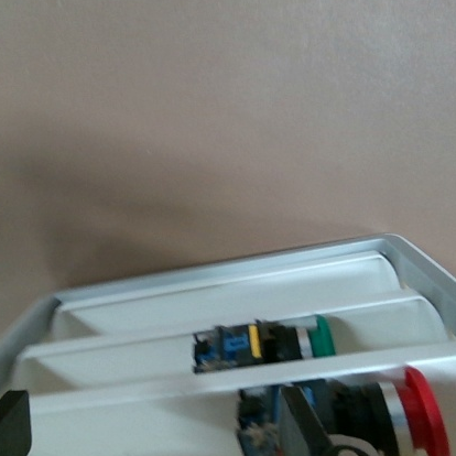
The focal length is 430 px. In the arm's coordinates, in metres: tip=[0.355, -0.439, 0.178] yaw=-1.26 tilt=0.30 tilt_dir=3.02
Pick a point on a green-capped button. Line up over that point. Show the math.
Green-capped button: at (268, 345)
Where the gripper would land: (198, 236)
Error right in the picture ≈ 0.047 m
Error up in the picture ≈ -0.017 m
Picture right, in the arm's axes = (cos(yaw), sin(yaw)) = (cos(-1.26), sin(-1.26)) = (0.306, -0.952)
Picture up, in the arm's axes = (-sin(yaw), cos(yaw)) = (0.952, 0.306)
Move = error right * picture right + error up * picture up = 0.047 * (0.306, -0.952) + (-0.017) * (0.952, 0.306) = (-0.002, -0.050) m
Goal = tip + move = (0.355, -0.439) + (-0.002, -0.050) = (0.353, -0.489) m
Length of the move = sqrt((-0.002)^2 + (-0.050)^2) = 0.050 m
Lined up before moving (within 0.02 m)? 0.050 >= 0.02, so no
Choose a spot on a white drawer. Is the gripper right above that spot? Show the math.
White drawer: at (158, 409)
Where the gripper would land: (198, 236)
Error right in the picture ≈ -0.004 m
Error up in the picture ≈ -0.022 m
Picture right, in the arm's axes = (cos(yaw), sin(yaw)) = (cos(-1.26), sin(-1.26)) = (0.306, -0.952)
Picture up, in the arm's axes = (-sin(yaw), cos(yaw)) = (0.952, 0.306)
Move = error right * picture right + error up * picture up = -0.004 * (0.306, -0.952) + (-0.022) * (0.952, 0.306) = (-0.022, -0.003) m
Goal = tip + move = (0.355, -0.439) + (-0.022, -0.003) = (0.333, -0.442) m
Length of the move = sqrt((-0.022)^2 + (-0.003)^2) = 0.022 m
Lined up (within 0.02 m)? 0.022 >= 0.02, so no
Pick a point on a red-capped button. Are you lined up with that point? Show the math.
Red-capped button: at (377, 413)
Where the gripper would land: (198, 236)
Error right in the picture ≈ 0.084 m
Error up in the picture ≈ -0.004 m
Picture right, in the arm's axes = (cos(yaw), sin(yaw)) = (cos(-1.26), sin(-1.26)) = (0.306, -0.952)
Picture up, in the arm's axes = (-sin(yaw), cos(yaw)) = (0.952, 0.306)
Move = error right * picture right + error up * picture up = 0.084 * (0.306, -0.952) + (-0.004) * (0.952, 0.306) = (0.022, -0.081) m
Goal = tip + move = (0.355, -0.439) + (0.022, -0.081) = (0.377, -0.520) m
Length of the move = sqrt(0.022^2 + (-0.081)^2) = 0.084 m
Lined up (within 0.02 m)? 0.084 >= 0.02, so no
